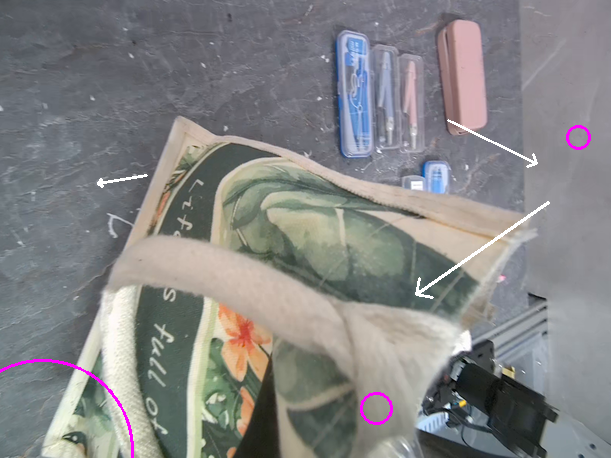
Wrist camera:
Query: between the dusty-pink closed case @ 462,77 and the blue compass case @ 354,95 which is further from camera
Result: The dusty-pink closed case sits farther back.
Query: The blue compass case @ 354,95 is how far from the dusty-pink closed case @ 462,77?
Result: roughly 20.4 cm
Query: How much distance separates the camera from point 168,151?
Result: About 27.2 cm.
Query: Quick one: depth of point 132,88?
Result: The camera is 25.5 cm from point 132,88.
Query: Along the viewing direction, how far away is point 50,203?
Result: The camera is 23.5 cm from point 50,203.
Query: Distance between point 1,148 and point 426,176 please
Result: Roughly 52.8 cm in a straight line.
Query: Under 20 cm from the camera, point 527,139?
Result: no
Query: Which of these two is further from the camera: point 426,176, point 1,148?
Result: That would be point 426,176.
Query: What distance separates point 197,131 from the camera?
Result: Depth: 28.2 cm.
